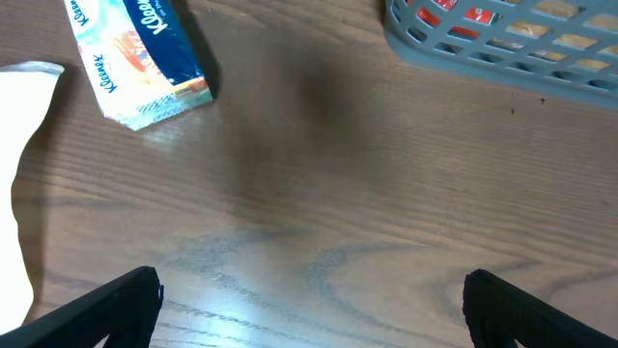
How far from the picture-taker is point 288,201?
273 mm

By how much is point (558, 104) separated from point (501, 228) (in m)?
0.149

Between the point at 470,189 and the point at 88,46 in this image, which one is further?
the point at 470,189

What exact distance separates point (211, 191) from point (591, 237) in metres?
0.362

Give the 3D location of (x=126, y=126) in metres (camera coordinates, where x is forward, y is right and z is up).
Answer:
(0.267, -0.158, 0.041)

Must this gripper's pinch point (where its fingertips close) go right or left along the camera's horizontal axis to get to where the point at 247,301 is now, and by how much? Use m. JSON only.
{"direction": "left", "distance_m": 0.051}

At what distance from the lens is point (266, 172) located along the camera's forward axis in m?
0.275

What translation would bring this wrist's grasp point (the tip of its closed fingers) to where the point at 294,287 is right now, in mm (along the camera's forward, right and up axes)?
(166, -13, -61)

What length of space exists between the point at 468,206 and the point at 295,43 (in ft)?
0.735

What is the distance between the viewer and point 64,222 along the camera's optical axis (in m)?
0.249

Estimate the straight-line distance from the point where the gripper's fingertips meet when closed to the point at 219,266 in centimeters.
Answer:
18.3

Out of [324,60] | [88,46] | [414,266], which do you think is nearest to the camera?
[88,46]

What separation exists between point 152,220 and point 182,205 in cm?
2.6

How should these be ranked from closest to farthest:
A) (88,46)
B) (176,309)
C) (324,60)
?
(88,46) < (176,309) < (324,60)

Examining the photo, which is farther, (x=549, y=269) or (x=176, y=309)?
(x=549, y=269)

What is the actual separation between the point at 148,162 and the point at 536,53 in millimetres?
329

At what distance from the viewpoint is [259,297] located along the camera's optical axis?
10.12 inches

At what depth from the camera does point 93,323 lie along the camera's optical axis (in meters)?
0.069

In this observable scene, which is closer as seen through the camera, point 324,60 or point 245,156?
point 245,156

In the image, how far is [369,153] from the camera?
29.0 cm

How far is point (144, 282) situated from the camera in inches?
3.47

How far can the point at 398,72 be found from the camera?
0.307 m

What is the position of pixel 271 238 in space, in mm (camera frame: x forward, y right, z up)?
(266, -33, -54)

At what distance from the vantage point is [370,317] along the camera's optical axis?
0.265 metres

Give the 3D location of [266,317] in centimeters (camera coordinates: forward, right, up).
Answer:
(25.5, -3.6, -11.7)

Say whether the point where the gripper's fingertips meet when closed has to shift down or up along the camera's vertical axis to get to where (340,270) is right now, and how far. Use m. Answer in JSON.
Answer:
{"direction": "down", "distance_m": 0.048}

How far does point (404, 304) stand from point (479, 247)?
0.088 metres
